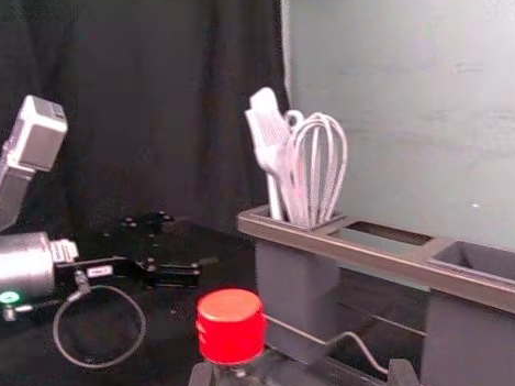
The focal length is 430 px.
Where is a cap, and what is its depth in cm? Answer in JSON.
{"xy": [230, 313], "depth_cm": 18.7}
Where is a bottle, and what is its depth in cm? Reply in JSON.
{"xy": [232, 350], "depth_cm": 18.6}
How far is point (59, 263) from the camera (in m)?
0.377
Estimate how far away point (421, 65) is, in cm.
78.7
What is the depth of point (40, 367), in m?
0.427
